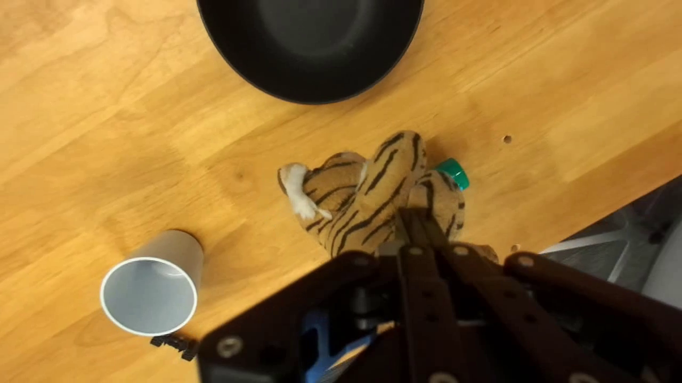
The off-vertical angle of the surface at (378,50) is 23 degrees.
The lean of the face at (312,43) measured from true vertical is 86 degrees.
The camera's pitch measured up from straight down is 20 degrees.
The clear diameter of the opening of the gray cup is 7 centimetres.
